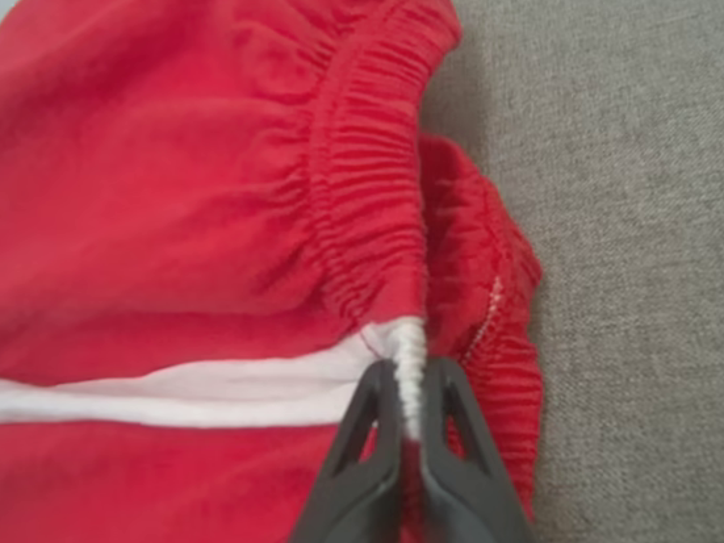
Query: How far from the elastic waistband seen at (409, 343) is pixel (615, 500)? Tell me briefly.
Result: The distance from pixel (615, 500) to the elastic waistband seen at (409, 343) is 4.5 cm.
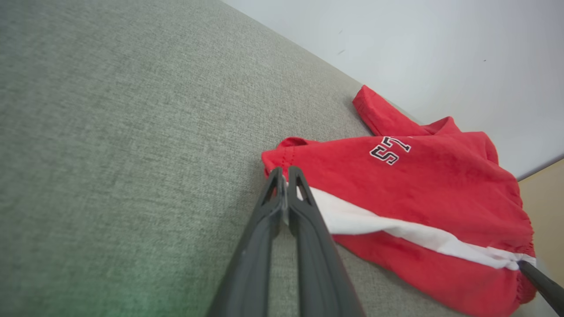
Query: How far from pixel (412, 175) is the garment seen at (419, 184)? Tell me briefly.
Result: The distance from the garment seen at (419, 184) to pixel (412, 175) is 1.0 cm.
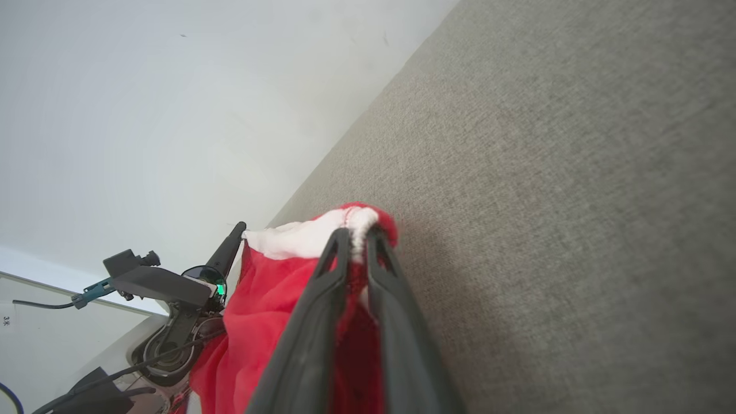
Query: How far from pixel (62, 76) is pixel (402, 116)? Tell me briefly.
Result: The distance from pixel (402, 116) to pixel (62, 76) is 60.8 cm.
